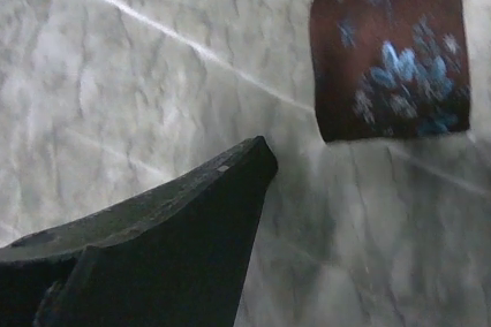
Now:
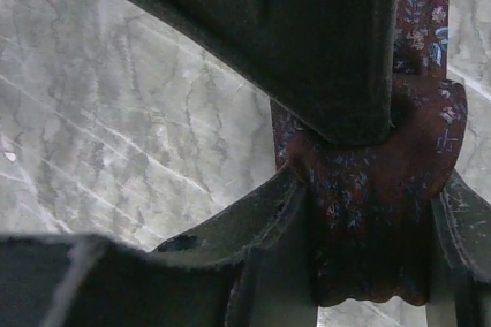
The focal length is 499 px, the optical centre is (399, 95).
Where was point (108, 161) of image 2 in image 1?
hidden
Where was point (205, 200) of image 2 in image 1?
hidden
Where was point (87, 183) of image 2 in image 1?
out of view
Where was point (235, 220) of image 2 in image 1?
on the gripper
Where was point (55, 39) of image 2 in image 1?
out of view
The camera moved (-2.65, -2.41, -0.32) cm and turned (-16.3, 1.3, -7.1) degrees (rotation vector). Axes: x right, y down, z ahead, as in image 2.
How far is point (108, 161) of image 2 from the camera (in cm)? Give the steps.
In image 1: hidden, so can't triangulate
Estimated depth ≈ 15.2 cm
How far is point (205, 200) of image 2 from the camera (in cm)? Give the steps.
In image 1: hidden, so can't triangulate
Estimated depth ≈ 15.4 cm
